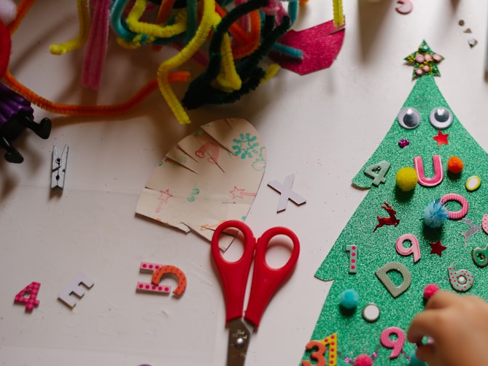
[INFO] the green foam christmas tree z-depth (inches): 20.4
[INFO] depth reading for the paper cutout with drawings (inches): 21.2
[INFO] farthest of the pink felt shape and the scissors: pink felt shape
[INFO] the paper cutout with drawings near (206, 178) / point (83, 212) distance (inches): 3.3
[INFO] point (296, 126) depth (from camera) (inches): 21.9
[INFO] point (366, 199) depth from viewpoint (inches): 21.0
